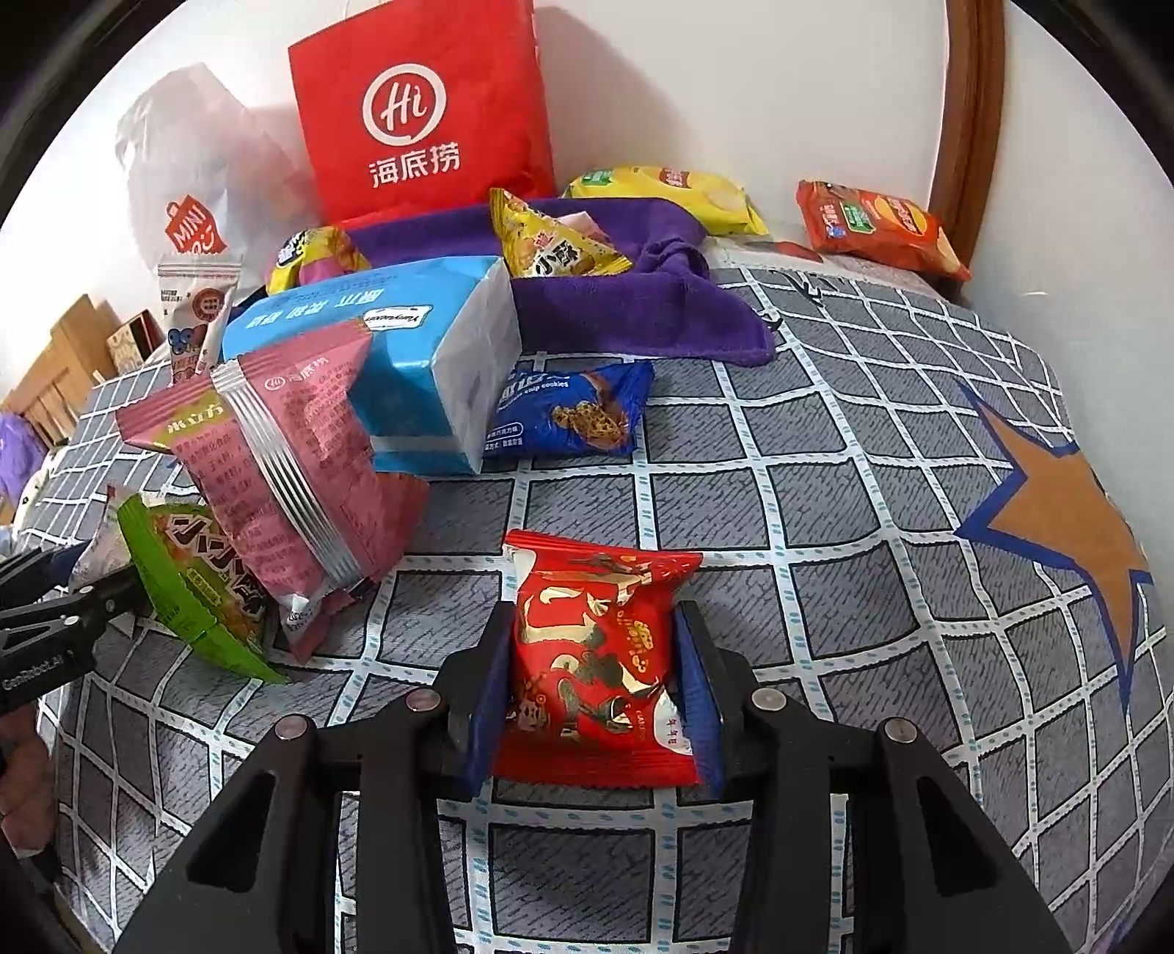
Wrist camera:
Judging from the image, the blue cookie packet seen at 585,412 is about 5.5 centimeters long.
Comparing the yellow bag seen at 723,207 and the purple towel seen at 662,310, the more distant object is the yellow bag.
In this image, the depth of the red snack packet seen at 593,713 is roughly 8.9 centimeters.
